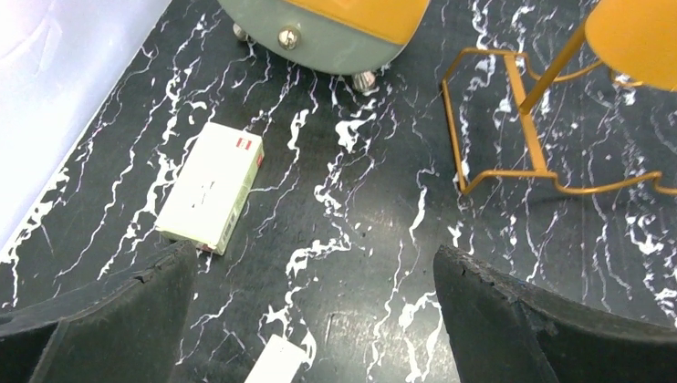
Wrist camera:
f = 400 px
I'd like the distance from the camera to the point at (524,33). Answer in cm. 52.0 centimeters
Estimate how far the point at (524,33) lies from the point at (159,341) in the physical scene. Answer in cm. 55.9 centimeters
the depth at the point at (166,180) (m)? 0.375 meters
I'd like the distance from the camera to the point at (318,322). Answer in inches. 13.0 inches
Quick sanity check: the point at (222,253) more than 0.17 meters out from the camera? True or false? true
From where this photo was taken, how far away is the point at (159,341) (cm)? 11.1 centimeters
